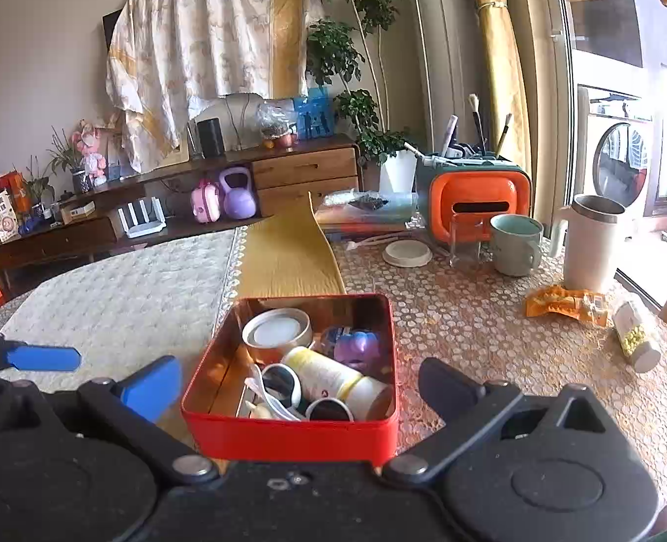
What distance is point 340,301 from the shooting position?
1.366 ft

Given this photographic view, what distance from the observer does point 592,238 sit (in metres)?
0.40

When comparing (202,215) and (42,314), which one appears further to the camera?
(202,215)

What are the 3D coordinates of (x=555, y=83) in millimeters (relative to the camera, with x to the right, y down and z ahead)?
(999, -819, 1245)

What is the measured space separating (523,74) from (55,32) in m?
2.65

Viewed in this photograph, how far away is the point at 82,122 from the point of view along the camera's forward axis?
170.4 cm

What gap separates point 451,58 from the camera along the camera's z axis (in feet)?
4.75

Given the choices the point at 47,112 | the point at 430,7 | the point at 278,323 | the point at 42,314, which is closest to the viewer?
the point at 278,323

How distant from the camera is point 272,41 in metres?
1.63

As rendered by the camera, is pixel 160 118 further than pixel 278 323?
Yes

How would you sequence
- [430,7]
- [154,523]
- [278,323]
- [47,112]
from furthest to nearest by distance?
1. [47,112]
2. [430,7]
3. [278,323]
4. [154,523]

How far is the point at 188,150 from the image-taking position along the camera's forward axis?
1.90 metres

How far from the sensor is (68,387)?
382 mm

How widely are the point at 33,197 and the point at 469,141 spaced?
274.0 centimetres

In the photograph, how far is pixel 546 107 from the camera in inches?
52.35

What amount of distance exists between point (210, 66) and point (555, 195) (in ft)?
6.07

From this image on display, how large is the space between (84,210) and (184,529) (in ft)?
7.37

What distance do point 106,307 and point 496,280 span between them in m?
0.66

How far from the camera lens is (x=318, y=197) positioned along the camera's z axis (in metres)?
1.80

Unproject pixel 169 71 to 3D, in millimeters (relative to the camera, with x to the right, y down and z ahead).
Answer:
(-858, -1089, 1618)

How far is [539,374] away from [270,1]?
201.0 centimetres

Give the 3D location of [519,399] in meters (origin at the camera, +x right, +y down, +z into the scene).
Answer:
(0.047, 0.031, 0.078)

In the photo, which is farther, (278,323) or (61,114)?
(61,114)
